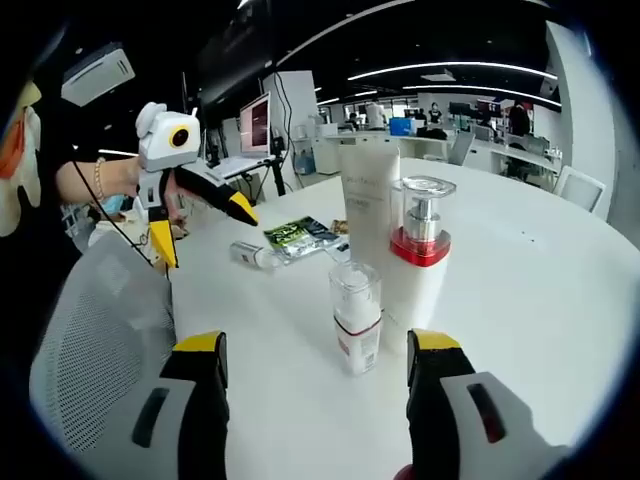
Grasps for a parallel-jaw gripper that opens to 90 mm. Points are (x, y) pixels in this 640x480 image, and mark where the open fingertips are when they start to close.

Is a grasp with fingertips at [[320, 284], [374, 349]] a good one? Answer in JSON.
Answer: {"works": true}

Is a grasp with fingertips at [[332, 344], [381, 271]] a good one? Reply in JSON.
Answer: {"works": false, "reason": "blocked"}

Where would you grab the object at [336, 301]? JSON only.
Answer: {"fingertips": [[317, 303], [381, 332]]}

